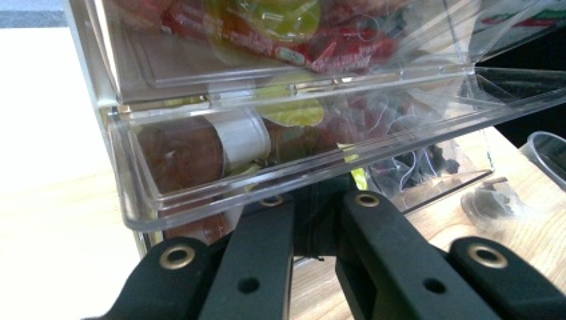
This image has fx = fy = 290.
From where the picture was taken, pixel (180,263) is about 0.06 m away.
From where the picture was taken, pixel (74,211) is about 0.20 m away.
From where the picture was taken, pixel (523,255) is about 0.29 m away.
From where the picture was taken, pixel (351,247) is about 0.08 m away.
